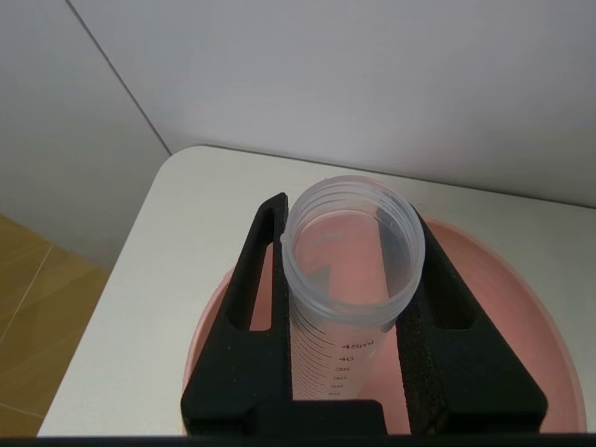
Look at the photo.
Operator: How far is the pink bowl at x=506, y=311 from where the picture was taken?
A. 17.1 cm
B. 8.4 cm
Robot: A
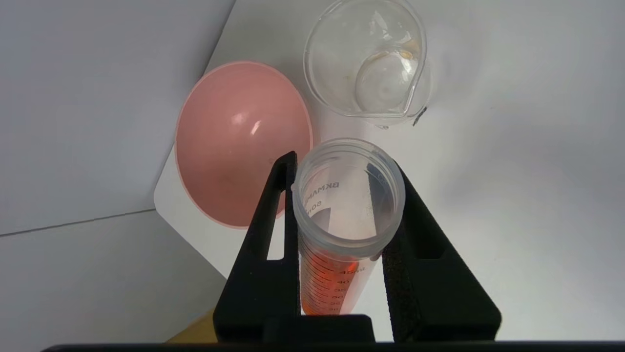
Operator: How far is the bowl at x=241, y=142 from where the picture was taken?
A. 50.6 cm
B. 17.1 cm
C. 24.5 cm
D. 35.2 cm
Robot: D
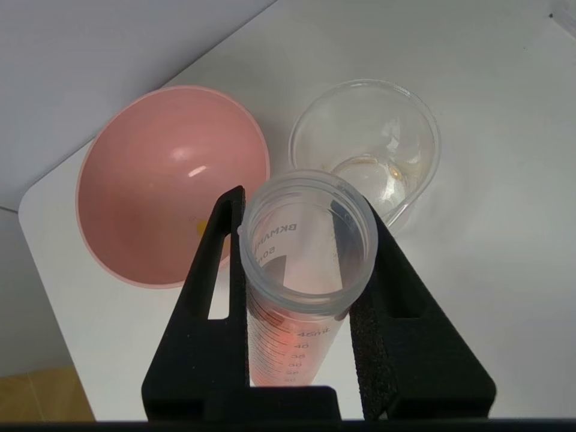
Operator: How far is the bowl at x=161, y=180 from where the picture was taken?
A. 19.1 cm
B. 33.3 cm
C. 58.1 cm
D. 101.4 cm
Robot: B
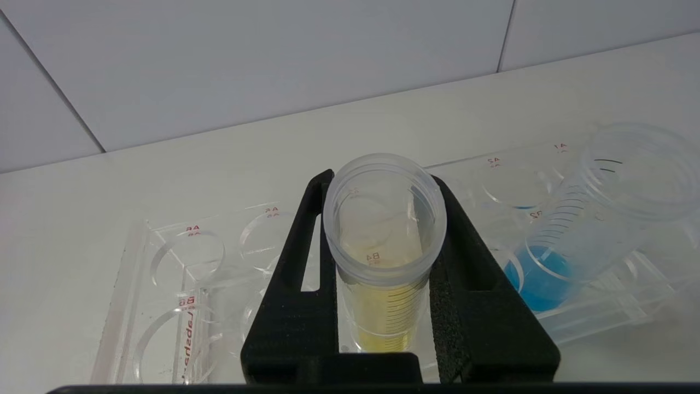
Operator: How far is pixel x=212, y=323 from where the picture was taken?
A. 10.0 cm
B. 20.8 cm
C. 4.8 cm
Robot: B
